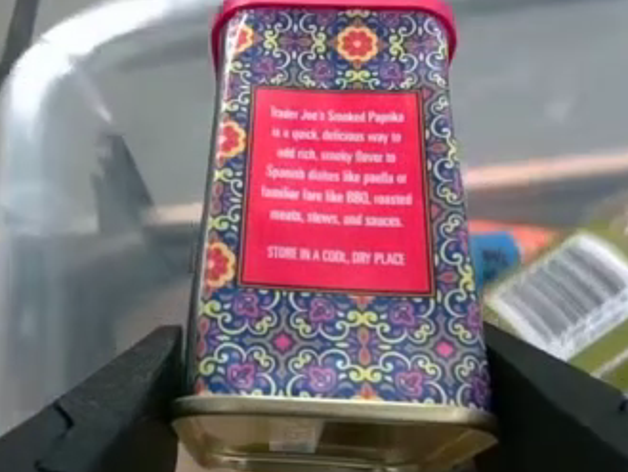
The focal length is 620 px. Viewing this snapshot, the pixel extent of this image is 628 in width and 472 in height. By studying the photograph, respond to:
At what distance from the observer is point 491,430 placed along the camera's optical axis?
0.085m

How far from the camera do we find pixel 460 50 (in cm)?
18.0

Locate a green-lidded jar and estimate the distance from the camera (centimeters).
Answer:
(617,281), 15.5 centimeters

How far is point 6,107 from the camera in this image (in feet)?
0.451

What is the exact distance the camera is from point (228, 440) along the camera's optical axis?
0.297 feet

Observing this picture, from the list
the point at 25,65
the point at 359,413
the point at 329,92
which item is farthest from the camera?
the point at 25,65

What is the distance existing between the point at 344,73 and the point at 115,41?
65 millimetres

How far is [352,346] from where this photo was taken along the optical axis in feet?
0.285

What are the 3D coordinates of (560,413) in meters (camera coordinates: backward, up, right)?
(-0.074, -0.021, 0.028)

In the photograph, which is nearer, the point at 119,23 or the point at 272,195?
the point at 272,195

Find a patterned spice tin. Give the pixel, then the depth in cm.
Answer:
(340, 218), 9.6 cm

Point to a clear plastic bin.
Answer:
[56,119]

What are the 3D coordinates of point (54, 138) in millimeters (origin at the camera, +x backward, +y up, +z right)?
(-140, 23, -61)

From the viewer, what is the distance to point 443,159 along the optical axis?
0.102m

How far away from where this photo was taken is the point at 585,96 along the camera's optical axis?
20.2 cm

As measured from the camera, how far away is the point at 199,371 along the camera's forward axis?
8.4 cm

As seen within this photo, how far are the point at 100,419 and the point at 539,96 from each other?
0.174 metres

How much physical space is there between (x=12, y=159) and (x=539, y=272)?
130mm

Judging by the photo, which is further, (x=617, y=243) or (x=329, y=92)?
(x=617, y=243)

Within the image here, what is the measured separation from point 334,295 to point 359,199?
17 millimetres
